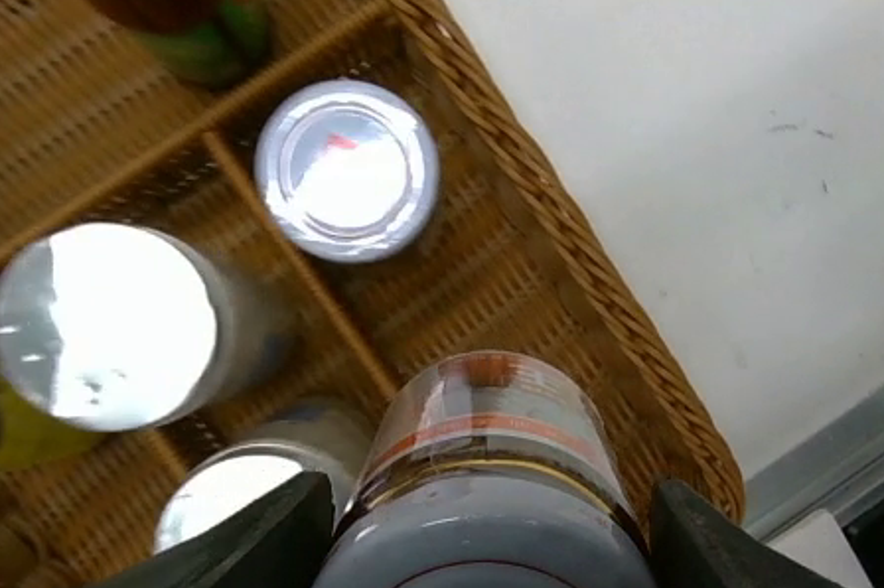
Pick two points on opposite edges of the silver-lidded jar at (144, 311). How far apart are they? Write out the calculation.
Physical span ≈ 5.8 cm
Endpoints: (85, 429), (180, 241)
Span in pixels = √((180 − 85)² + (429 − 241)²) = 211 px
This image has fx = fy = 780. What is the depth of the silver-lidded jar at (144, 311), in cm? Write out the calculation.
Depth = focal length × physical span ÷ span in pixels = 780 × 5.8 ÷ 211 = 21.4 cm
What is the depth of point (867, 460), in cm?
40.7
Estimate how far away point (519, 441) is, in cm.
12.8
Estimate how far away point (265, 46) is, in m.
0.33
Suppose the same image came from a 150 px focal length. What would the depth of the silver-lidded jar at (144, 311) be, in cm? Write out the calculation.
Depth = focal length × physical span ÷ span in pixels = 150 × 5.8 ÷ 211 = 4.1 cm
